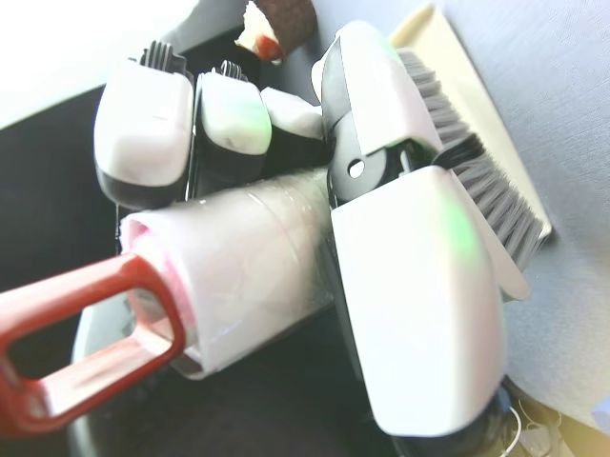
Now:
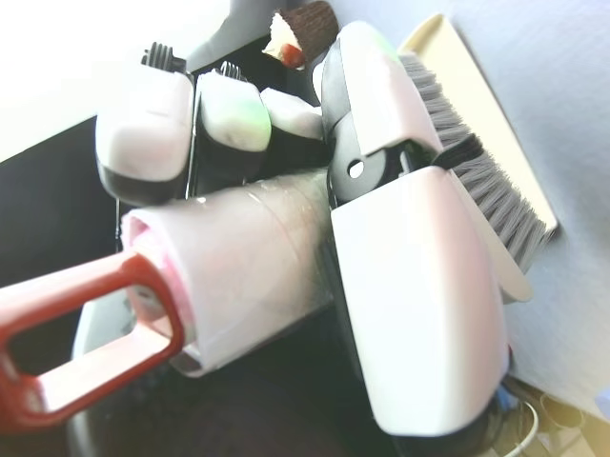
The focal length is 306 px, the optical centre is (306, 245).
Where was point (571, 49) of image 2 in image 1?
[577, 44]
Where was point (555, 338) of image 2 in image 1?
[543, 343]
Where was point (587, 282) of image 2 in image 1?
[581, 289]
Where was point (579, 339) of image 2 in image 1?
[568, 345]
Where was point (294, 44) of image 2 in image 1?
[271, 35]
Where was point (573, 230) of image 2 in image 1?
[568, 236]
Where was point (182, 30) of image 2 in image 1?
[147, 19]
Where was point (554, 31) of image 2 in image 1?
[558, 24]
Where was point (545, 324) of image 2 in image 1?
[534, 329]
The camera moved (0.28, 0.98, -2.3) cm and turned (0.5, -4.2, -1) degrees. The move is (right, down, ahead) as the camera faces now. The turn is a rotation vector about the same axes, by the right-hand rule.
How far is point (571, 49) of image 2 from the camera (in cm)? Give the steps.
Same point in image 1: (577, 44)
Lens distortion: too large to triangulate
Depth ≈ 15.6 cm
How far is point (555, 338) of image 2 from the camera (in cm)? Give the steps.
Same point in image 1: (543, 343)
Lens distortion: too large to triangulate
Depth ≈ 29.7 cm
